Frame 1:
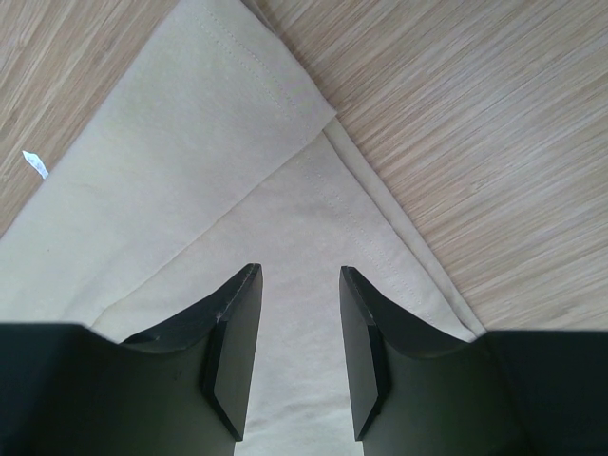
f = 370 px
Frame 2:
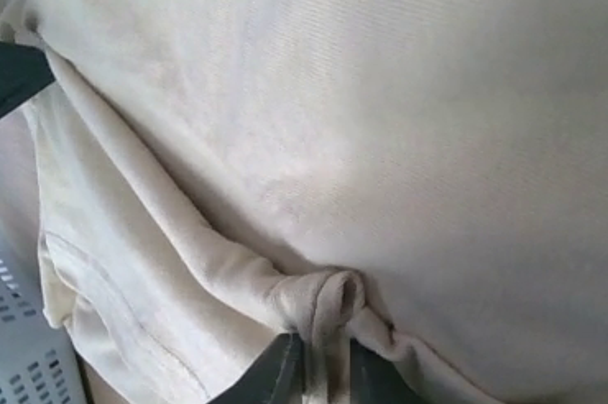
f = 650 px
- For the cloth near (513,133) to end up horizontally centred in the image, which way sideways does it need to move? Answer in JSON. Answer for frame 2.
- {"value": "left"}
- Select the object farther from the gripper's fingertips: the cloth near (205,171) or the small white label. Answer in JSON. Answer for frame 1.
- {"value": "small white label"}
